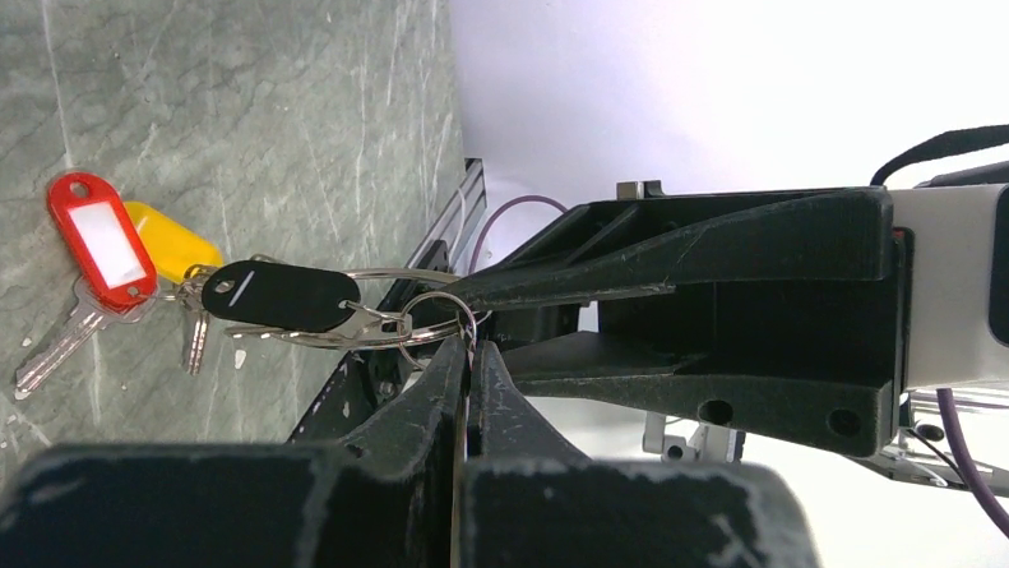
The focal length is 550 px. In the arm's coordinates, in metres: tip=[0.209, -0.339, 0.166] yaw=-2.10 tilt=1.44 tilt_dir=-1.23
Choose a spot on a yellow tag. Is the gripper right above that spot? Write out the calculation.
Yellow tag: at (176, 241)
Spot straight below the gripper: (29, 327)
Gap right in the picture ≈ 0.046 m
Gap up in the picture ≈ 0.030 m
Picture right, in the arm's axes = (cos(yaw), sin(yaw)) = (cos(-2.10), sin(-2.10)) = (-0.505, -0.863)
Picture up, in the arm's axes = (-sin(yaw), cos(yaw)) = (0.863, -0.505)
Move = gap right × picture right + gap up × picture up = 0.046 × (-0.505, -0.863) + 0.030 × (0.863, -0.505) = (0.003, -0.055) m
New position = tip + move = (0.209, -0.339) + (0.003, -0.055) = (0.212, -0.394) m
Distance to move = √(0.003² + (-0.055)²) = 0.055 m
Lined up (within 0.02 m)? 0.055 ≥ 0.02, so no
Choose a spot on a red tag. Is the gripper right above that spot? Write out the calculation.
Red tag: at (101, 239)
Spot straight below the gripper: (29, 327)
Gap right in the picture ≈ 0.016 m
Gap up in the picture ≈ 0.030 m
Picture right, in the arm's axes = (cos(yaw), sin(yaw)) = (cos(-2.10), sin(-2.10)) = (-0.505, -0.863)
Picture up, in the arm's axes = (-sin(yaw), cos(yaw)) = (0.863, -0.505)
Move = gap right × picture right + gap up × picture up = 0.016 × (-0.505, -0.863) + 0.030 × (0.863, -0.505) = (0.018, -0.029) m
New position = tip + move = (0.209, -0.339) + (0.018, -0.029) = (0.227, -0.368) m
Distance to move = √(0.018² + (-0.029)²) = 0.034 m
Lined up (within 0.02 m)? 0.034 ≥ 0.02, so no
